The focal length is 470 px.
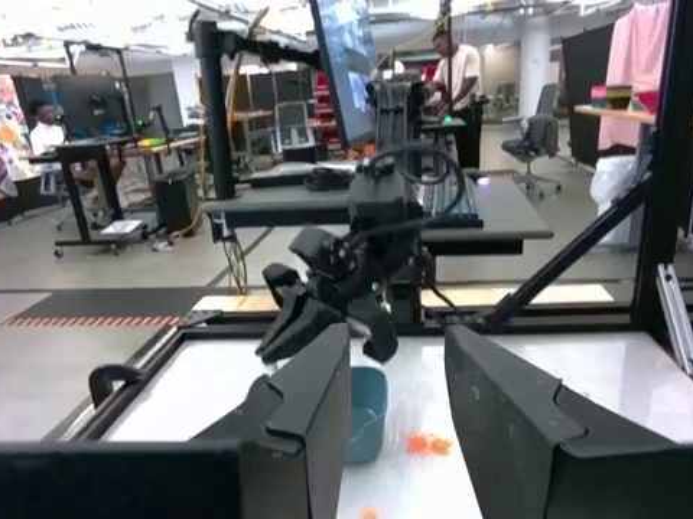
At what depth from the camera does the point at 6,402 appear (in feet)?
7.04

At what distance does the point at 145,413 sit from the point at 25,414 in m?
1.91

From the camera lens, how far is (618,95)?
2.72 m

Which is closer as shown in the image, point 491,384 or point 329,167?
point 491,384

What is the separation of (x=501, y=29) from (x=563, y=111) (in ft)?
3.69

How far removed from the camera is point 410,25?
4.81 metres

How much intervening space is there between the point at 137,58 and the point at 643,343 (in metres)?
5.44

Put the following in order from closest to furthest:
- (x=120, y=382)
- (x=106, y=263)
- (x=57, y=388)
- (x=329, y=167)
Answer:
(x=120, y=382) → (x=329, y=167) → (x=57, y=388) → (x=106, y=263)

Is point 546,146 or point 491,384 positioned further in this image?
point 546,146

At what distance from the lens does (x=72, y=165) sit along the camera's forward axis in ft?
13.36

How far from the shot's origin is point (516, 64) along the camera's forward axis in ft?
16.33

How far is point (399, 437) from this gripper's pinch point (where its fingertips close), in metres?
0.45

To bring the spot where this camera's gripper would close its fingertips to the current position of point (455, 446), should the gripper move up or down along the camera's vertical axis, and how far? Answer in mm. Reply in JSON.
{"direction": "down", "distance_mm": 180}

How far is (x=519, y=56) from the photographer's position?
194.41 inches

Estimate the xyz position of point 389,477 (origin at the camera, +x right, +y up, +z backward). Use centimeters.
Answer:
(4.3, -21.8, -46.2)

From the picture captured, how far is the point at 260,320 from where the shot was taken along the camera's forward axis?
2.643ft

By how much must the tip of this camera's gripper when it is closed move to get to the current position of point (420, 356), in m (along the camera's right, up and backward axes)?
(0.094, -0.119, -0.557)

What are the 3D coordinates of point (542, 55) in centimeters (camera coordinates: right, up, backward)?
(206.3, 215.2, -486.9)

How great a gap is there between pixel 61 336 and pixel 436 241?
2.58 m

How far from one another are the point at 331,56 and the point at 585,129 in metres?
4.53

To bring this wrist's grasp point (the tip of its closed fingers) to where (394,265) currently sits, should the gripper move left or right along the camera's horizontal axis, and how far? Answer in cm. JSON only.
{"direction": "right", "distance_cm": 4.1}

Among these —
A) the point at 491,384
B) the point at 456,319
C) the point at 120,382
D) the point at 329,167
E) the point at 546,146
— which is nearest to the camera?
the point at 491,384

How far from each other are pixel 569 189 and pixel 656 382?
4.30 m

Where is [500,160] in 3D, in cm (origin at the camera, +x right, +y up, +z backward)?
(157.8, 101.3, -476.3)

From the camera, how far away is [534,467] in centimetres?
6.3

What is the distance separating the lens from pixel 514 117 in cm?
511.4

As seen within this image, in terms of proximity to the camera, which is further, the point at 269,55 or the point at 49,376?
the point at 49,376
